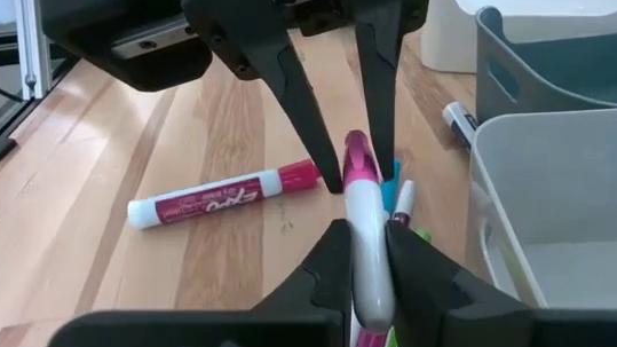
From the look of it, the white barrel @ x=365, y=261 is 9.0 cm from the camera.
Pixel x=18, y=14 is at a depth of 40.6 cm.
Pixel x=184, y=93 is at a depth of 37.4 cm.
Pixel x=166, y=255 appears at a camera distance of 22.0 cm.
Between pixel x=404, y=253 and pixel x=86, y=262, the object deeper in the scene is pixel x=86, y=262.
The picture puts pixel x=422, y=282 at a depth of 6.8 cm.
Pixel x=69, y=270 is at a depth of 22.0 cm.
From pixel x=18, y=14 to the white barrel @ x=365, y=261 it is 48.7 cm.
